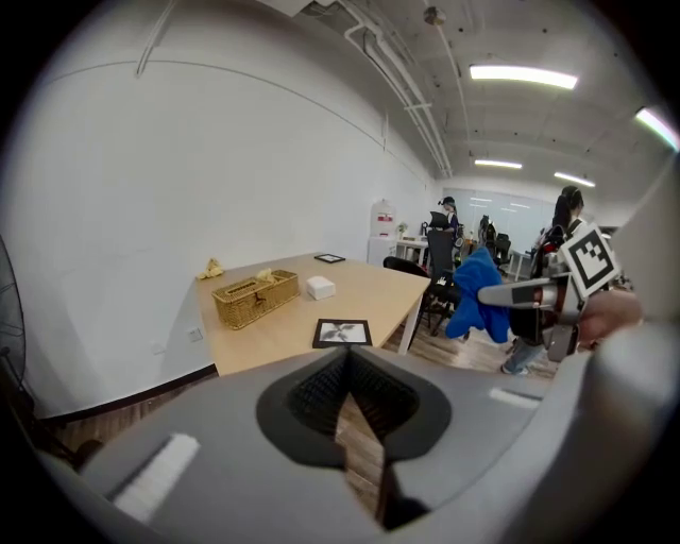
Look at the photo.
Question: Distance of the point at (312, 138) relative to the point at (206, 313)?
A: 102 cm
B: 144 cm
Answer: B

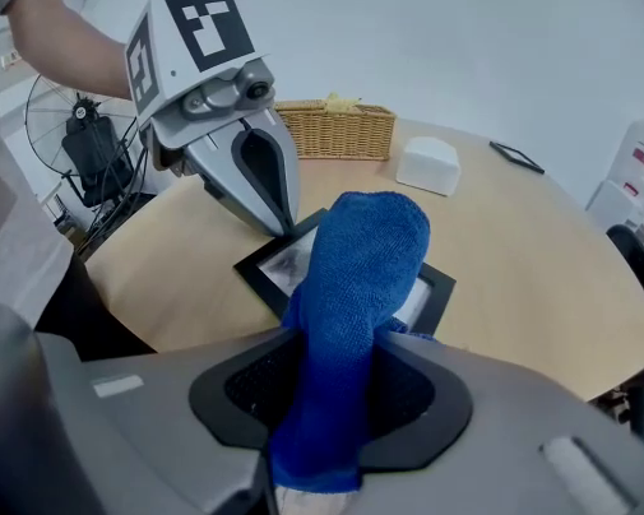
Question: Distance of the point at (478, 214) relative to the point at (491, 93)?
A: 83 cm
B: 264 cm
C: 148 cm
D: 47 cm
Answer: A

